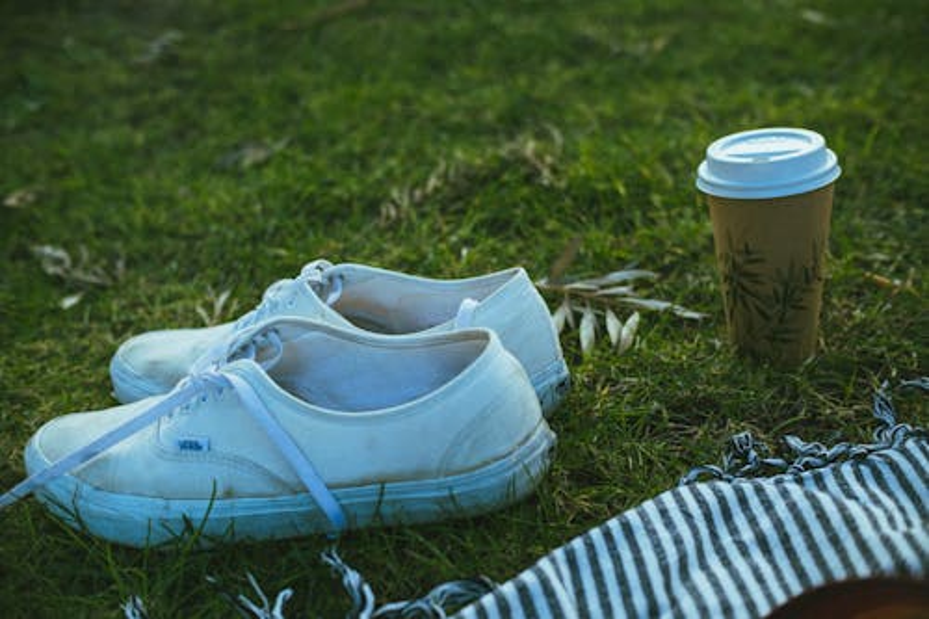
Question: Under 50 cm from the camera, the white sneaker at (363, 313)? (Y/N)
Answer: N

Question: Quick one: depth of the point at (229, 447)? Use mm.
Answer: The distance between the lens and the point at (229, 447) is 820 mm.

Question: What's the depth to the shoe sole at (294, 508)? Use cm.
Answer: The camera is separated from the shoe sole at (294, 508) by 82.0 cm.

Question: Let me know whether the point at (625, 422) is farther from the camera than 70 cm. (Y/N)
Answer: Y

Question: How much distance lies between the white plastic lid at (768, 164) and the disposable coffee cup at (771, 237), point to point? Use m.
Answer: The real-world distance between the white plastic lid at (768, 164) and the disposable coffee cup at (771, 237) is approximately 0.050 m.

